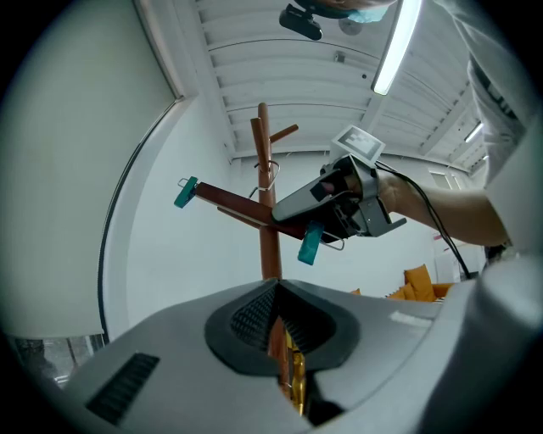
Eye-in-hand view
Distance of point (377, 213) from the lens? 13.7 cm
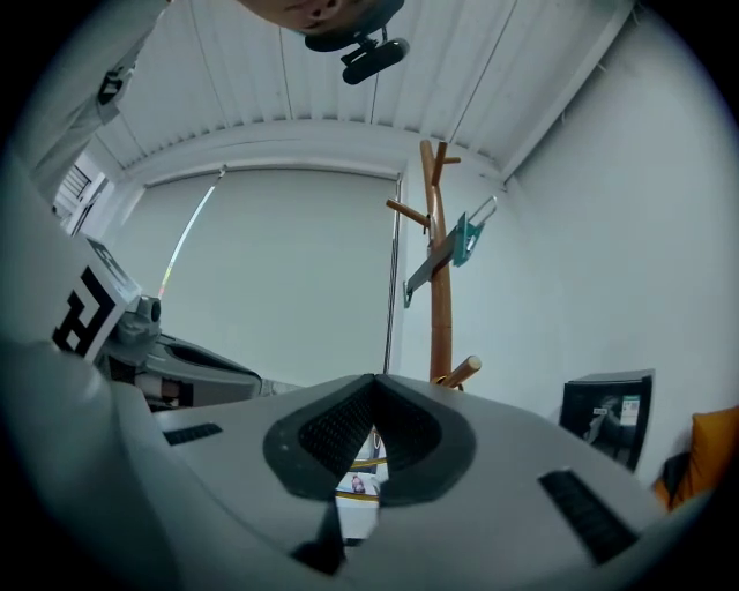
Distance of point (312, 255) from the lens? 106.8 cm
